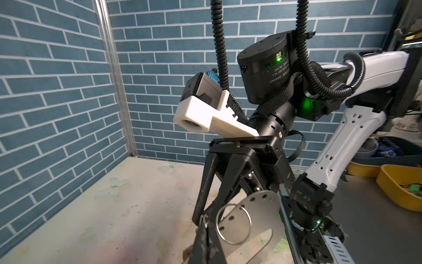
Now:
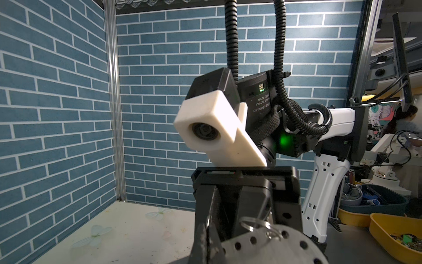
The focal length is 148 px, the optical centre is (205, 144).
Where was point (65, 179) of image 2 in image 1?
[75, 136]
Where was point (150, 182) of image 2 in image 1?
[158, 138]
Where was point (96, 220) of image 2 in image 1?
[113, 173]
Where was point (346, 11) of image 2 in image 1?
out of view
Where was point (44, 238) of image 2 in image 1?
[70, 188]
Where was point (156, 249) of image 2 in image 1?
[169, 196]
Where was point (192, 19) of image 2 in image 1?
out of view
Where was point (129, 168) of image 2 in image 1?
[136, 125]
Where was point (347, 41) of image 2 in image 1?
out of view
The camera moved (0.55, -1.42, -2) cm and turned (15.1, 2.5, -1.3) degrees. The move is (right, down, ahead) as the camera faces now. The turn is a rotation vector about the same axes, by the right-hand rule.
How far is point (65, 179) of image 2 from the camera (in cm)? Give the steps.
Match in image 1: (75, 136)
Lens distortion: small
Without the rotation = (75, 136) rotated by (-15.1, -2.5, 1.3) degrees = (60, 173)
Parallax in y = 173 - 179 = -6 px, too small to triangulate
Depth ≈ 53.7 cm
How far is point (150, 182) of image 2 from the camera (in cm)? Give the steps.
Match in image 1: (158, 138)
Lens distortion: small
Without the rotation = (158, 138) rotated by (-15.1, -2.5, 1.3) degrees = (149, 177)
Parallax in y = 177 - 182 = -5 px, too small to triangulate
Depth ≈ 79.3 cm
